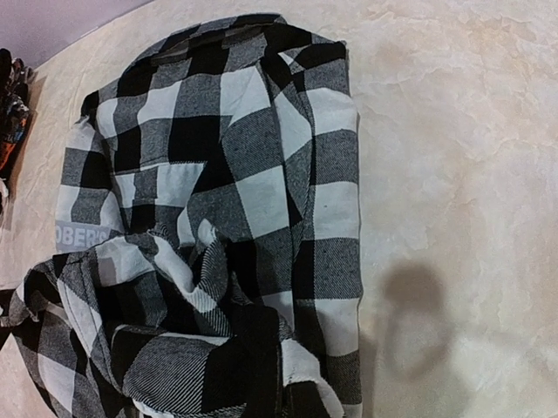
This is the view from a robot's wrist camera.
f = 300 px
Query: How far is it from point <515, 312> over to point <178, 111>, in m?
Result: 0.284 m.
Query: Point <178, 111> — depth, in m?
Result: 0.218 m.
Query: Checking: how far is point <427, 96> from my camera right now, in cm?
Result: 18.6 cm.
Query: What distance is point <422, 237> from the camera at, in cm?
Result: 17.0 cm.
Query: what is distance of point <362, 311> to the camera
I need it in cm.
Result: 17.1 cm.
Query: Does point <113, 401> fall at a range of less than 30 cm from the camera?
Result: Yes.
